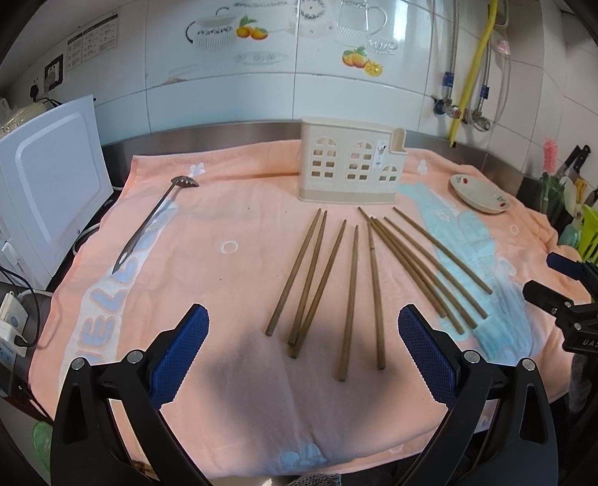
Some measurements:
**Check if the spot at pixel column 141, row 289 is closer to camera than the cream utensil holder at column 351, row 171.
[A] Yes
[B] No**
A

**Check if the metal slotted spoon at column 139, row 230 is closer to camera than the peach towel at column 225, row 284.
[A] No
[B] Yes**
A

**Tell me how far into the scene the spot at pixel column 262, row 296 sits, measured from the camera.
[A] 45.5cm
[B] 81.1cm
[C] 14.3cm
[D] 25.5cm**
D

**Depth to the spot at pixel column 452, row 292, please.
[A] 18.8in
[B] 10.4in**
B

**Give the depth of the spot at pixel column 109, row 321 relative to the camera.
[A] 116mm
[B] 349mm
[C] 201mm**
C

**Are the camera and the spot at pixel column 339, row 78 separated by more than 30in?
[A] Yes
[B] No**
B

